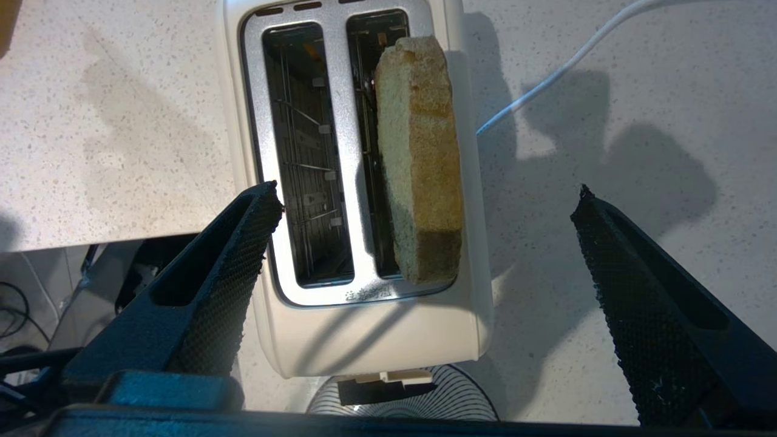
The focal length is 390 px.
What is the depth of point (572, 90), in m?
0.346
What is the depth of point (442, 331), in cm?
20.2
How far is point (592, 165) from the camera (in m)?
0.352
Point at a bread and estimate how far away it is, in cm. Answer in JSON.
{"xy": [418, 164], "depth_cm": 12.7}
